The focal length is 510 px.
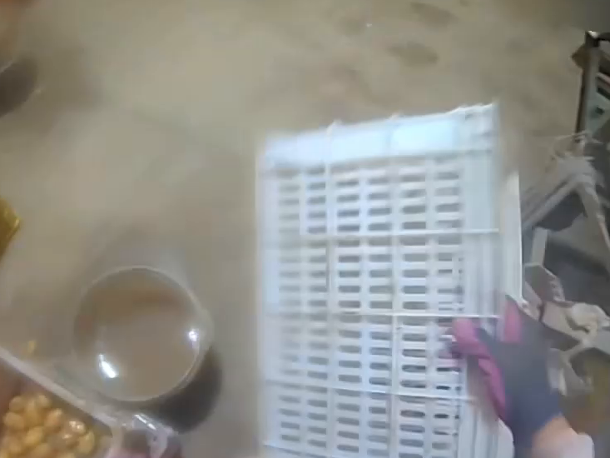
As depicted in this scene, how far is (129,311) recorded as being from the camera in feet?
4.17

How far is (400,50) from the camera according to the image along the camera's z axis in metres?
1.70

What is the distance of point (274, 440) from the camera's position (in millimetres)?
576

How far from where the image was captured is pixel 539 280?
2.643ft

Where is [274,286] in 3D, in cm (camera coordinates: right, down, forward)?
(-3.5, 6.6, 59.0)

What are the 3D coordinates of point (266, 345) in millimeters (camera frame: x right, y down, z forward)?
(-45, 139, 599)

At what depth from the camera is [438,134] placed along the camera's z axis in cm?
49.9

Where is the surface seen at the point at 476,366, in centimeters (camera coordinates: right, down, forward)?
(16.6, 12.9, 46.0)

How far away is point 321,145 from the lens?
22.05 inches

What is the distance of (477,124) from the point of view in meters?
0.48

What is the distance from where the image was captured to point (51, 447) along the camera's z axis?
3.129ft

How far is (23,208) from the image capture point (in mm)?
1479
